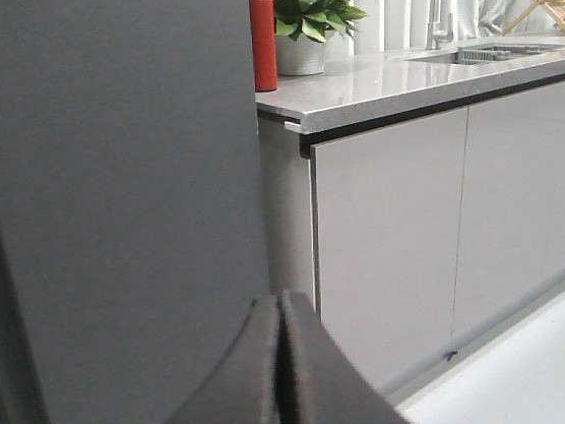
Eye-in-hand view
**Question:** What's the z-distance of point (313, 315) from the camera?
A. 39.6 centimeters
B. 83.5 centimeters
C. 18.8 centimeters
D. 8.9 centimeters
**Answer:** D.

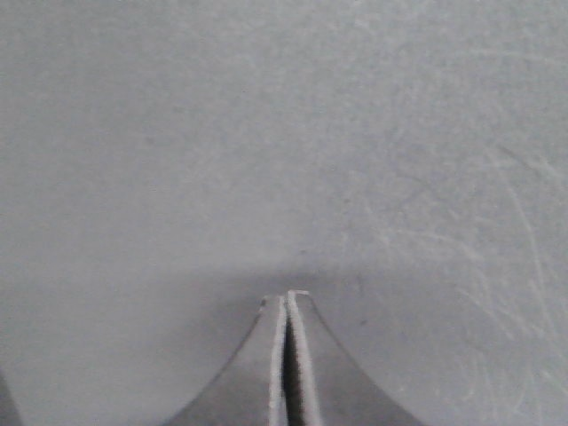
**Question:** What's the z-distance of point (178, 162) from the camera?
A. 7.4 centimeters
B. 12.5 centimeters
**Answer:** B.

